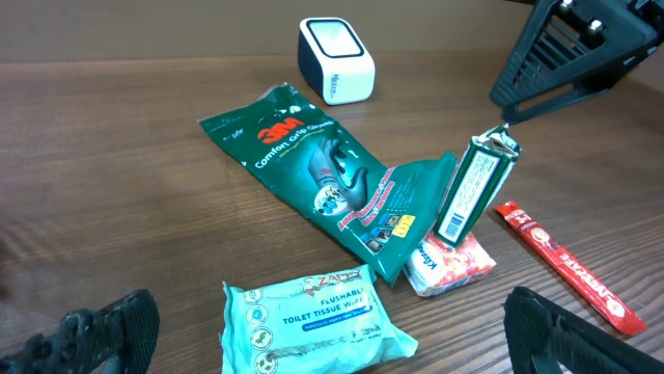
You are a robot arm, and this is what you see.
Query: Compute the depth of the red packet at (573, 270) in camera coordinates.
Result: Depth: 12.3 in.
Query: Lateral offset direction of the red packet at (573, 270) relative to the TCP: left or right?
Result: The answer is right.
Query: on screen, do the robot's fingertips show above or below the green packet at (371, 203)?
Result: The robot's fingertips appear below the green packet at (371, 203) in the camera image.
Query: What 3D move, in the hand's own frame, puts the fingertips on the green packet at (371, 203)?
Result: Move 1.5 in right, 3.3 in down and 8.5 in forward.
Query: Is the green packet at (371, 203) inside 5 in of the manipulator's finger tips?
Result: No.
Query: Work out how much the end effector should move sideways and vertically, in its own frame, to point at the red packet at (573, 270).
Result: The alignment correction needed for the red packet at (573, 270) in the gripper's frame is 8.9 in right and 5.3 in down.
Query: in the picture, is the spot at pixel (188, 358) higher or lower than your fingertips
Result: In the picture, the spot at pixel (188, 358) appears lower than the fingertips.
